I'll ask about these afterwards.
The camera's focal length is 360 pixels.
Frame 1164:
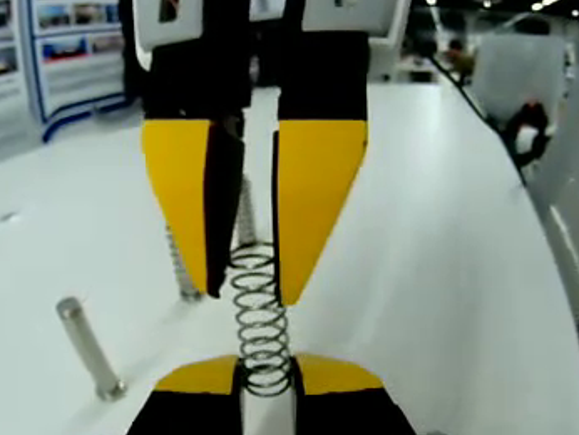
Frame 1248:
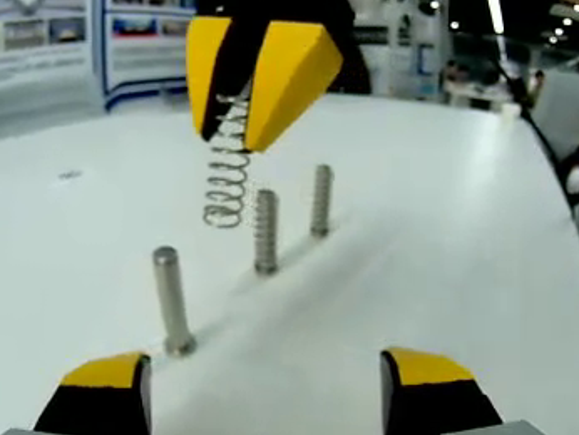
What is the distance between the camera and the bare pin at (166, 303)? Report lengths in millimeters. 153
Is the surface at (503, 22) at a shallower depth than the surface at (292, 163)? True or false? False
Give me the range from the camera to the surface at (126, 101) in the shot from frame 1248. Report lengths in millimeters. 2105
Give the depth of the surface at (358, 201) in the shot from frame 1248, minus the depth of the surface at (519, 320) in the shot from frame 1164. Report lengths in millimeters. 192
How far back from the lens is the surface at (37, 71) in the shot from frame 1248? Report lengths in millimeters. 1541
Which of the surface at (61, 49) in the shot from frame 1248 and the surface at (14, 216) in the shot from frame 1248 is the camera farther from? surface at (61, 49) in the shot from frame 1248
